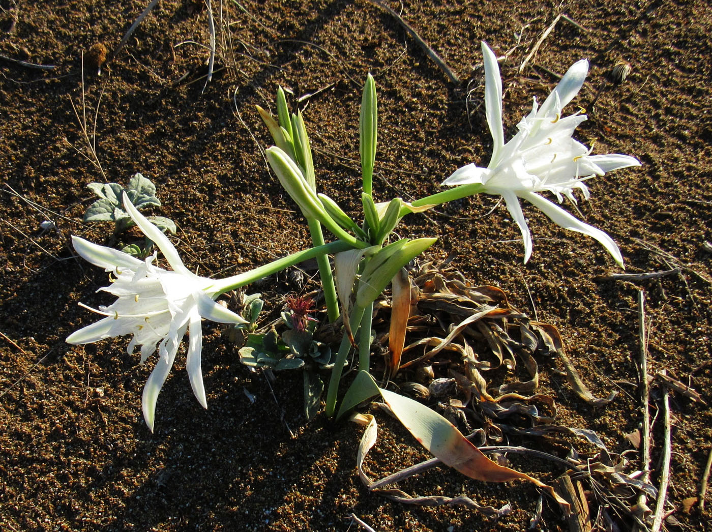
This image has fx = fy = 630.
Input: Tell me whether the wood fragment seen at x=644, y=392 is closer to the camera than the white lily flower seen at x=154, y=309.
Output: nope
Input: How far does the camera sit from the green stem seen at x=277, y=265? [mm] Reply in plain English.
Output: The camera sees the green stem seen at x=277, y=265 at a depth of 234 millimeters.
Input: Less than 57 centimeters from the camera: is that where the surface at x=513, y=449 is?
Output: yep
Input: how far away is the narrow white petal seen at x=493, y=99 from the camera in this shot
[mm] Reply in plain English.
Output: The narrow white petal seen at x=493, y=99 sits 265 millimeters from the camera.
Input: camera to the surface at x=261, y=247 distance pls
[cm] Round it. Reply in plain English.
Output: In this image, the depth of the surface at x=261, y=247 is roughly 38 centimeters.
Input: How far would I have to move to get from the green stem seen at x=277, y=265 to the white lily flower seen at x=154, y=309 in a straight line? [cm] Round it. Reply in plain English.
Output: Straight-line distance, the green stem seen at x=277, y=265 to the white lily flower seen at x=154, y=309: 5 centimeters.
